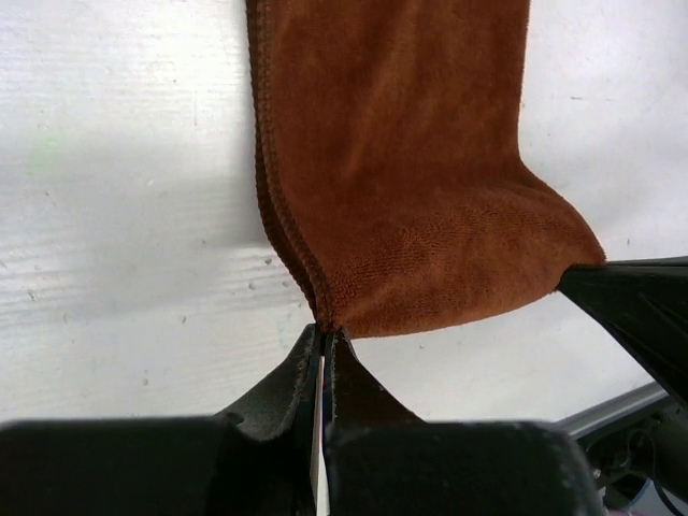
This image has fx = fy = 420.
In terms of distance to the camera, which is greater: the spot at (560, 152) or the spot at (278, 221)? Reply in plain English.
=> The spot at (560, 152) is the more distant one.
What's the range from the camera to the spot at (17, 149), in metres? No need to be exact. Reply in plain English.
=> I'd estimate 0.16 metres.
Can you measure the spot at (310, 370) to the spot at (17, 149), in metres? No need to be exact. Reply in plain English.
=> I get 0.15 metres.
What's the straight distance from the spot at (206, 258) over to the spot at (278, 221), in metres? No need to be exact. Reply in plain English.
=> Just about 0.04 metres.
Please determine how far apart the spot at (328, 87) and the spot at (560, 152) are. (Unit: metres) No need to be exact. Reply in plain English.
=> My estimate is 0.18 metres.
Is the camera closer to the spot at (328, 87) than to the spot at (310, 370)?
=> no
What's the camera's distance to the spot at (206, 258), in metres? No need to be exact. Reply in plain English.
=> The depth is 0.20 metres.
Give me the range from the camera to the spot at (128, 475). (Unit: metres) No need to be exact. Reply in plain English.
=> About 0.03 metres.
